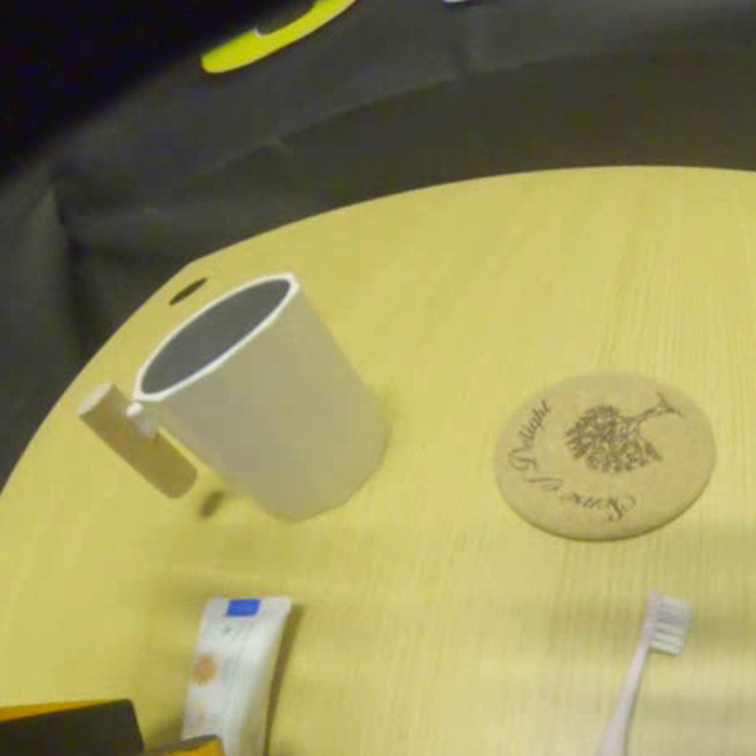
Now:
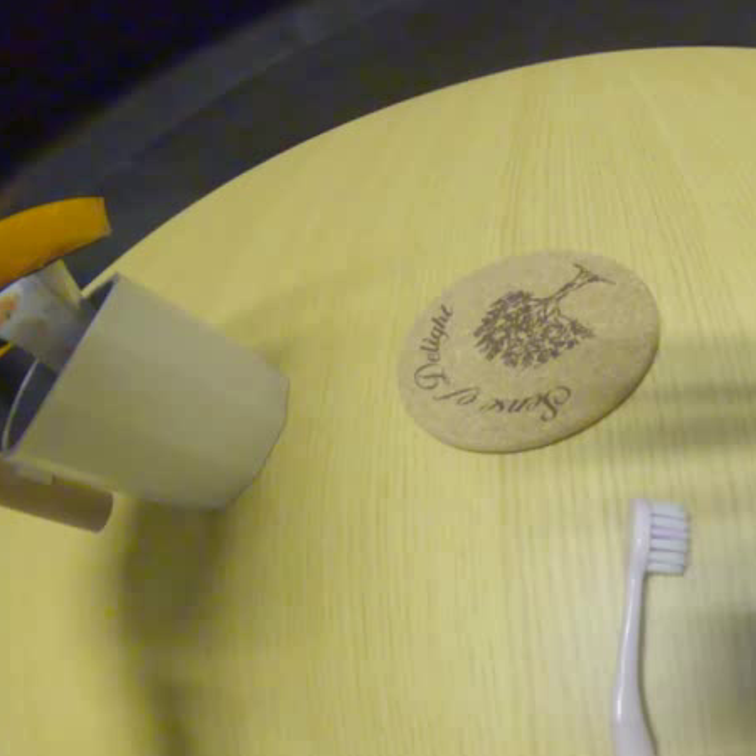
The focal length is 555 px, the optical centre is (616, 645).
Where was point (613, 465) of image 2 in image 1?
[656, 571]
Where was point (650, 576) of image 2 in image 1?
[653, 652]
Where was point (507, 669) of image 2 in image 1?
[531, 710]
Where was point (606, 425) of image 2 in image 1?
[657, 536]
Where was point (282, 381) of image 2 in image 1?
[389, 424]
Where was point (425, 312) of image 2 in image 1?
[527, 401]
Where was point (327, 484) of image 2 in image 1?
[411, 525]
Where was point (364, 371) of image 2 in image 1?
[466, 439]
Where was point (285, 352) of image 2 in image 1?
[393, 397]
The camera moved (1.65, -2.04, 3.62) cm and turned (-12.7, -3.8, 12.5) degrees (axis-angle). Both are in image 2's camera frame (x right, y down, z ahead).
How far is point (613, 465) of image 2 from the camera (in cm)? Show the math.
In image 1: (656, 571)
Lens distortion: too large to triangulate
Depth ≈ 15.8 cm
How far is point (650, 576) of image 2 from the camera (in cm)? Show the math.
In image 1: (653, 652)
Lens distortion: too large to triangulate
Depth ≈ 15.5 cm
